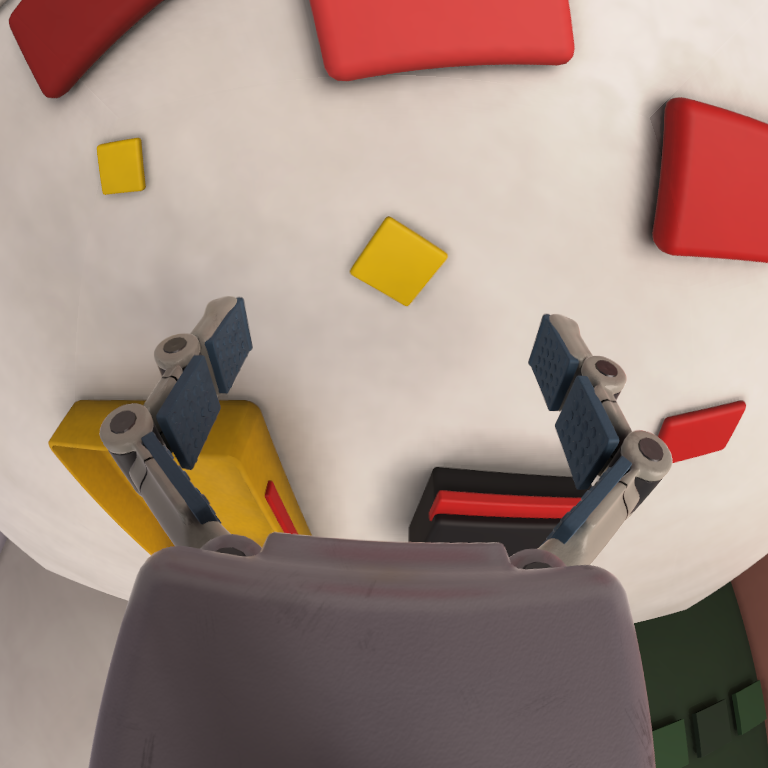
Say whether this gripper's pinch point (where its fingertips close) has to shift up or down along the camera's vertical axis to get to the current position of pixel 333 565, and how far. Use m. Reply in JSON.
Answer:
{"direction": "down", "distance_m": 0.046}

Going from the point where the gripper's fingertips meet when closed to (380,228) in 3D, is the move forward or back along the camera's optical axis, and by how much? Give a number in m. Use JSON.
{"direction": "forward", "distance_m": 0.029}

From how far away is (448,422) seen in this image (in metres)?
0.256

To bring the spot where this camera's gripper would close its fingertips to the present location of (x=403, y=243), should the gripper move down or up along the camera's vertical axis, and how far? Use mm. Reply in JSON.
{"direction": "up", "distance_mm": 44}

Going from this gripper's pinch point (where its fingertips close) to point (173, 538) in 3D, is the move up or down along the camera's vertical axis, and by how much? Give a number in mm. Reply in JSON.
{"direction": "down", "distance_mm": 53}

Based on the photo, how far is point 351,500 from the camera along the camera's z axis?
32.5 centimetres

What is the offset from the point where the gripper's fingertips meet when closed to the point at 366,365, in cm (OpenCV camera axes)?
(-1.3, 0.9, 8.8)

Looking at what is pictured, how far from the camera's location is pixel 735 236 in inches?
5.26

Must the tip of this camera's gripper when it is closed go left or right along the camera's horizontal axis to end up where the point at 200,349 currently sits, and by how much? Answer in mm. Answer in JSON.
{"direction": "left", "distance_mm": 60}

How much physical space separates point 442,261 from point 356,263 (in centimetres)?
4.1

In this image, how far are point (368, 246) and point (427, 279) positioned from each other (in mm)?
33

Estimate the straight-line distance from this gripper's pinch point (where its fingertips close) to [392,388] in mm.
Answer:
102

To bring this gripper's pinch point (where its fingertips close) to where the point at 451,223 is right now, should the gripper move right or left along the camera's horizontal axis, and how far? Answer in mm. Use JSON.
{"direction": "right", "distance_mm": 28}

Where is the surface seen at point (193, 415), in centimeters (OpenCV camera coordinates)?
(-5.3, 0.9, 10.1)

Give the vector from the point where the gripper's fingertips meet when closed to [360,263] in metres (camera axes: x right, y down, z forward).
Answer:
(-0.014, -0.037, 0.041)

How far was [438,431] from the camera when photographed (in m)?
0.262

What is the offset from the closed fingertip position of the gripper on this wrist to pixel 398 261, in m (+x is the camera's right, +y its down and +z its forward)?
(0.004, -0.037, 0.040)

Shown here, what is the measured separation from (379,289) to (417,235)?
0.109 ft

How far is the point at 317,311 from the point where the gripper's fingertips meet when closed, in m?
0.078

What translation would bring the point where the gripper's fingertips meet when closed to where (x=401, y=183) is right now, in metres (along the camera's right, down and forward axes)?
(0.005, -0.068, 0.019)
